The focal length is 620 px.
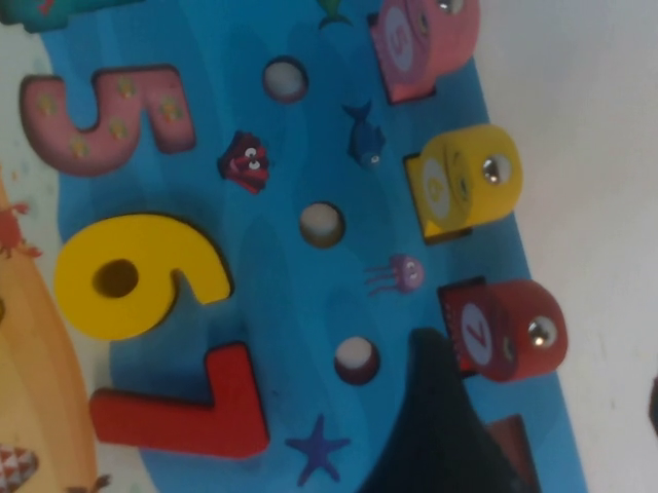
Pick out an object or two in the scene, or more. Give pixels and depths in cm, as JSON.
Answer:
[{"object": "long blue wooden board", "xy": [288, 153], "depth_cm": 16.6}, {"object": "yellow peg", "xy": [465, 186], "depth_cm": 14.2}, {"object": "small red arch-topped peg", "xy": [506, 331], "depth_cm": 14.5}]

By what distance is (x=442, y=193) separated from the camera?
0.502 ft

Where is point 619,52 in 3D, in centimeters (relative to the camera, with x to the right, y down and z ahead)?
(9.3, -6.3, 19.5)

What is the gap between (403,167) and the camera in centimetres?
17.0

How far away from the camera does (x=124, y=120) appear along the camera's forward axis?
0.162 meters

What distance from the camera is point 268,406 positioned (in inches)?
6.34

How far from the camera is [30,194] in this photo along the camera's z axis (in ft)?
0.519

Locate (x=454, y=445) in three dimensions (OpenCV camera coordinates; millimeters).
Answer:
(16, 23, 74)

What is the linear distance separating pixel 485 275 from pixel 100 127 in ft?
0.361

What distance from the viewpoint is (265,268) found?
6.42 inches

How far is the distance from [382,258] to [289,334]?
0.032 m

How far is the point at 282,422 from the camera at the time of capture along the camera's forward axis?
0.161m

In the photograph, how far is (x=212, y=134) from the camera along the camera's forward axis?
164 mm

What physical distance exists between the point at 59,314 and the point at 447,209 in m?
0.100

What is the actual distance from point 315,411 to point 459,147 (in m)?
0.076
